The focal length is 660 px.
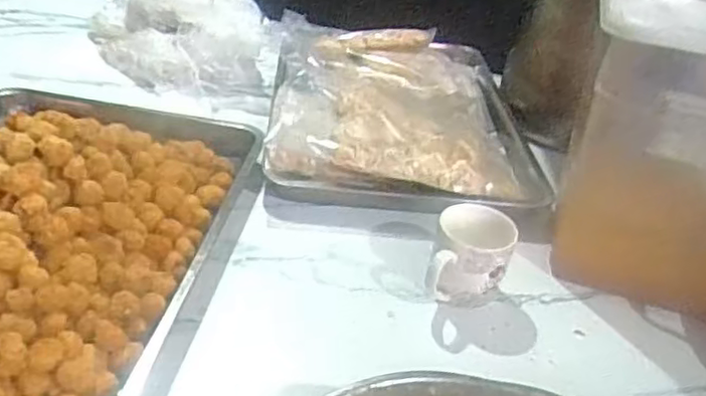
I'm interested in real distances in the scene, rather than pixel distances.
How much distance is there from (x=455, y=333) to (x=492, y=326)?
0.04m

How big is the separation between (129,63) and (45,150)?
49.2 centimetres

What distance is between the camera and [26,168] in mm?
650

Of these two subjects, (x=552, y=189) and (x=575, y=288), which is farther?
(x=552, y=189)

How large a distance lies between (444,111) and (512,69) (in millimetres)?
253

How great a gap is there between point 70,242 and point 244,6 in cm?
58.8

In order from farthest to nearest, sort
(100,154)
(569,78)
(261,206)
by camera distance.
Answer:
(569,78)
(261,206)
(100,154)

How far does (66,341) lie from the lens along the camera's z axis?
1.839 feet

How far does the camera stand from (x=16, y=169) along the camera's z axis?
64.6 centimetres

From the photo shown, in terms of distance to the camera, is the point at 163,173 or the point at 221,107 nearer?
the point at 163,173

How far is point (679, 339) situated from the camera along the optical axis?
72.0 centimetres

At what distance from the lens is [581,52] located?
937mm

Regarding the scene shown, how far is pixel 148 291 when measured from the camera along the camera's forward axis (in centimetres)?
63.5

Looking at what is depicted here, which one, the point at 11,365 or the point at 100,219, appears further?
the point at 100,219

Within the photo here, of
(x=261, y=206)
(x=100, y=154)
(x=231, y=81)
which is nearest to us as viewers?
(x=100, y=154)

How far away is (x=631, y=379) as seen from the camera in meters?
0.67

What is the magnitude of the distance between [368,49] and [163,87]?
13.66 inches

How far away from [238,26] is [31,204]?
573 mm

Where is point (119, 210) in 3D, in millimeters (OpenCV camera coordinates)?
(-245, 13, 693)

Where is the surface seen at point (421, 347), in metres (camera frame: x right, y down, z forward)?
(0.071, 0.154, 0.682)

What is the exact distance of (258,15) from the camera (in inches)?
43.86

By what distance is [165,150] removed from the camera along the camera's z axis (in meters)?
0.85

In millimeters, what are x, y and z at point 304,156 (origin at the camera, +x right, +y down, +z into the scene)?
(-65, -55, 876)
